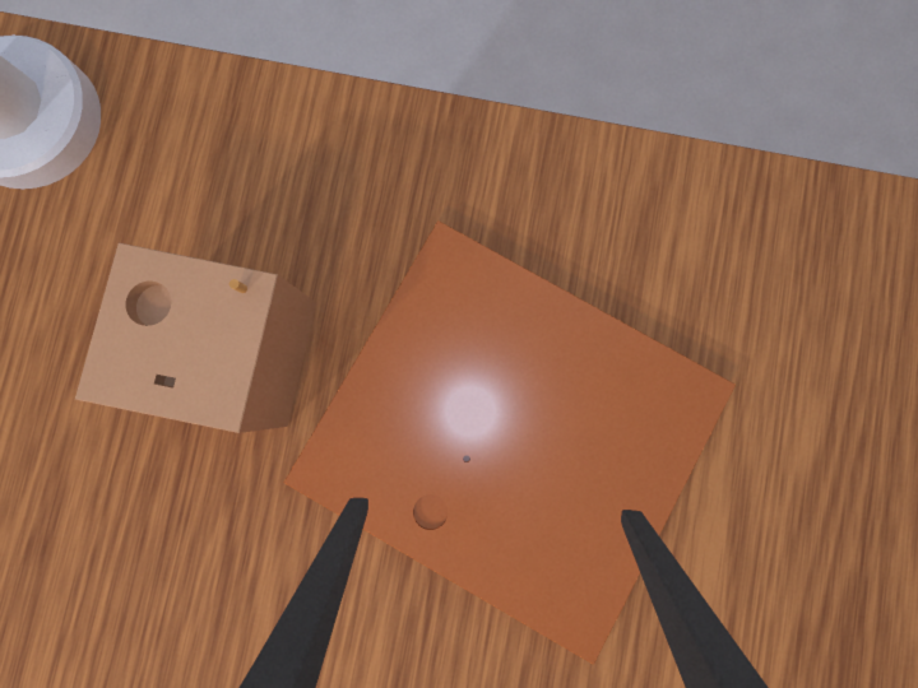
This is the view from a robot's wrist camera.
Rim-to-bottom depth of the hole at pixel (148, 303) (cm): 0.9
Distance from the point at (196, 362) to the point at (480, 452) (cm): 15.5
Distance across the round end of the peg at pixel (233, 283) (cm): 0.4
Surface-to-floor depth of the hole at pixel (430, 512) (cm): 0.3
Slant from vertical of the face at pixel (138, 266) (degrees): 90
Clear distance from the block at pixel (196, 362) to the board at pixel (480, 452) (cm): 1.7
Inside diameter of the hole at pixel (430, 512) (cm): 2.0
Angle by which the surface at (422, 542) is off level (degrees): 0
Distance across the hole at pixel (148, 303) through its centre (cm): 2.1
